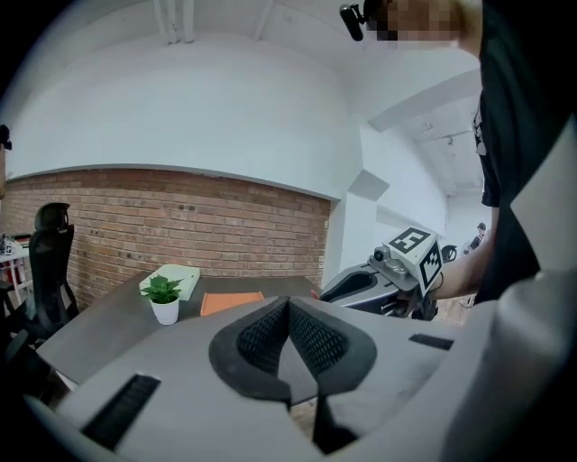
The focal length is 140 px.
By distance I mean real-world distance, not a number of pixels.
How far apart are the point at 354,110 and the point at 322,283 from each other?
5.327ft

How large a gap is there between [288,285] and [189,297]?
602 millimetres

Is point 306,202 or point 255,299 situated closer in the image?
point 255,299

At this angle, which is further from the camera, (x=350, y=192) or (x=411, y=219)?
(x=411, y=219)

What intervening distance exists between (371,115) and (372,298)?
1.489 meters

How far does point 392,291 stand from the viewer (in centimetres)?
15.1

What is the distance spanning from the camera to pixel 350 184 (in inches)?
38.77

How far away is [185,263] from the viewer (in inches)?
30.32

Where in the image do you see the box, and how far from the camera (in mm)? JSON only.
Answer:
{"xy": [232, 301], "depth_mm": 492}

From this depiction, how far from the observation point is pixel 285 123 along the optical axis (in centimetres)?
84.1

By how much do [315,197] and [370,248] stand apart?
70.0cm

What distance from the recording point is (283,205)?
102.9cm

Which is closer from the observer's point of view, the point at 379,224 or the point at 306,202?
the point at 306,202

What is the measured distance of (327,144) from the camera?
38.91 inches

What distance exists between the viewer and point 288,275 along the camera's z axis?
1.071 metres

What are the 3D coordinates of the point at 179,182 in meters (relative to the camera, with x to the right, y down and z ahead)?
(-0.714, -0.321, 0.732)

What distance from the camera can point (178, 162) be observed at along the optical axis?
2.008 ft

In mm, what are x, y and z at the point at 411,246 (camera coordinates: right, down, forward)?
(181, 23, 159)
